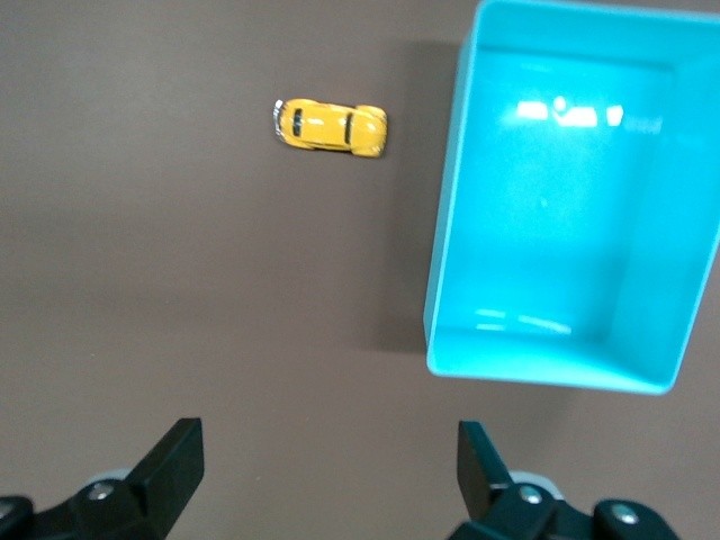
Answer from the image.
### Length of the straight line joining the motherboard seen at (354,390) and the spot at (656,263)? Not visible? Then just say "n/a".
n/a

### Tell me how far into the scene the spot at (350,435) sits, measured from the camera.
0.541 m

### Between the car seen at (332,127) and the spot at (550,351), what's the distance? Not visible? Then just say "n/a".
0.326 m

